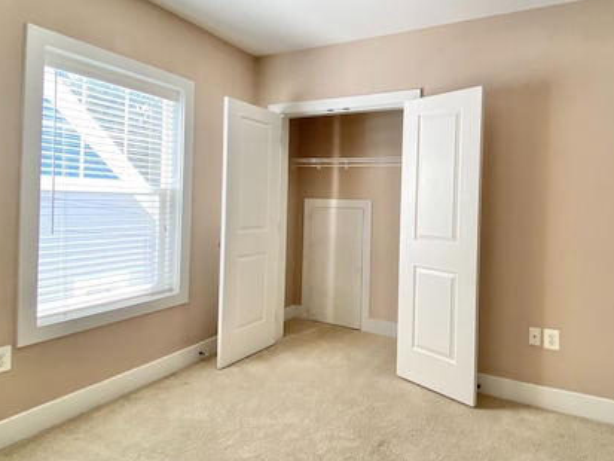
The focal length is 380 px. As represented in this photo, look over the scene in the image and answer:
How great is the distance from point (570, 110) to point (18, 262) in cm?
328

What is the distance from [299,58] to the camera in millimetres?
3297

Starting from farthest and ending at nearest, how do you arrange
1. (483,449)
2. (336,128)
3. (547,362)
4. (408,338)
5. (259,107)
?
(336,128), (259,107), (408,338), (547,362), (483,449)

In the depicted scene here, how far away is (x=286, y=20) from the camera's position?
8.88 ft

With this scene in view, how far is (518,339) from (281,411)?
5.22 feet

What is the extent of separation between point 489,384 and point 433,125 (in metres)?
1.83

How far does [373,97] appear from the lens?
2903 millimetres

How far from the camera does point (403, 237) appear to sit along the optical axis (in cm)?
273

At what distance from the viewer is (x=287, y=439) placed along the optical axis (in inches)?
83.7

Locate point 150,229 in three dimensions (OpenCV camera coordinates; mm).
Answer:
(-1076, -25, 2834)

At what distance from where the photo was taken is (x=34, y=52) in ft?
6.90

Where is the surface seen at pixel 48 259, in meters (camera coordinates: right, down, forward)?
(-1.40, 0.14, 2.30)

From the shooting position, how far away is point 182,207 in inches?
117

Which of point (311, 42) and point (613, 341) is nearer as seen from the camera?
point (613, 341)

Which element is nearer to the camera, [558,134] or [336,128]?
[558,134]

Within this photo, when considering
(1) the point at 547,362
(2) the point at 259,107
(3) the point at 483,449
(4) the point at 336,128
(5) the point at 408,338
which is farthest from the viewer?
(4) the point at 336,128

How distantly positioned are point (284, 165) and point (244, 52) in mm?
1087

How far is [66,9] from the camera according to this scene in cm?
223

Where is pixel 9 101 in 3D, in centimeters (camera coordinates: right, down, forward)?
(-149, -67, 207)

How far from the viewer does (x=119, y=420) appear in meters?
2.38

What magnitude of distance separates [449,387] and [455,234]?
1.01 metres

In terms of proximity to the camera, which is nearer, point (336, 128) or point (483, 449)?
point (483, 449)

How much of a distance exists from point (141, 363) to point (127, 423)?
507 millimetres
